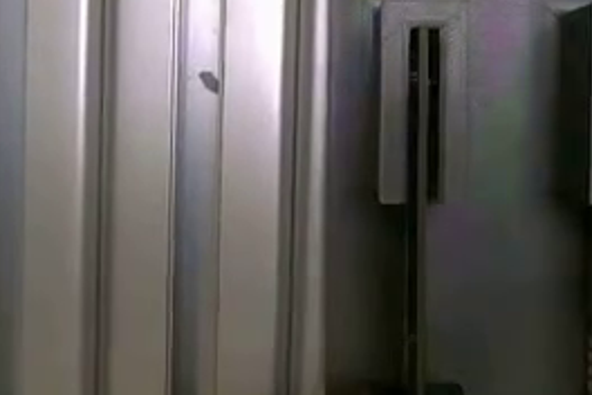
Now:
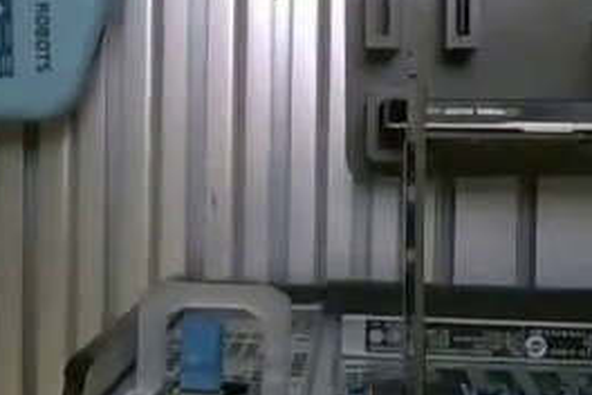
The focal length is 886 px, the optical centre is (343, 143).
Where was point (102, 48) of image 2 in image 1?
out of view
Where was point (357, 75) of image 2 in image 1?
out of view
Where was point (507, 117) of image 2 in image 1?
out of view
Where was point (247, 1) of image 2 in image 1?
out of view
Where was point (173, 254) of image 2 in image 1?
out of view
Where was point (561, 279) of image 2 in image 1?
out of view
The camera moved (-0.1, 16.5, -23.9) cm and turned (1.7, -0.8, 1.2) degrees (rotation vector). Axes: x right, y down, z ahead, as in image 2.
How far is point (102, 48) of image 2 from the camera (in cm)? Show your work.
Same point in image 1: out of view, so can't triangulate
Depth by eye ≈ 42.4 cm
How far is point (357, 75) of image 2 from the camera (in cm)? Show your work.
Same point in image 1: out of view, so can't triangulate
Depth by eye ≈ 41.7 cm
